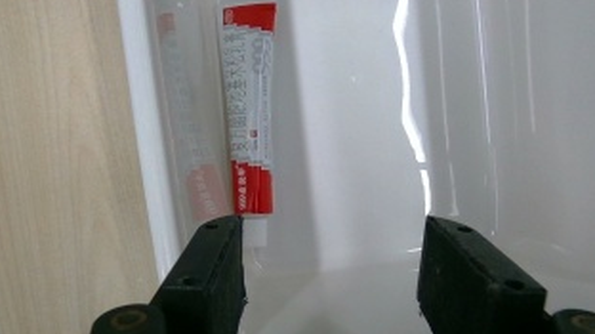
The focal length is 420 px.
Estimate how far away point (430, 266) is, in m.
0.099
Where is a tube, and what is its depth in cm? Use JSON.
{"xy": [246, 111], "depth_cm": 22.2}
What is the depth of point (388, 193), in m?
0.247
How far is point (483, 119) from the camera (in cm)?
24.7
